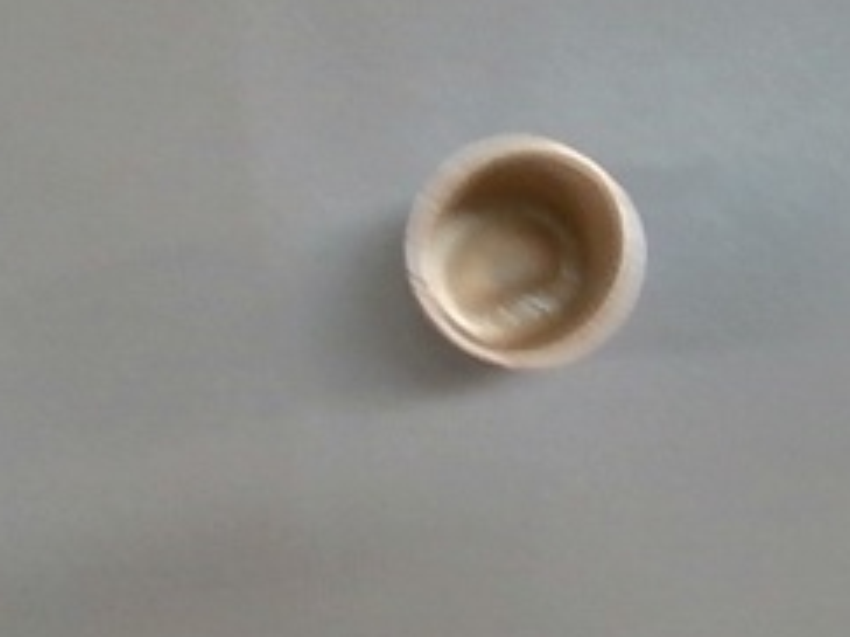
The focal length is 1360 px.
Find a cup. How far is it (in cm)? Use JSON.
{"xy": [526, 243], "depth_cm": 59.8}
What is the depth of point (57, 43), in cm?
60.6
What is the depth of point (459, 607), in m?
0.616
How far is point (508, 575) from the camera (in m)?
0.614
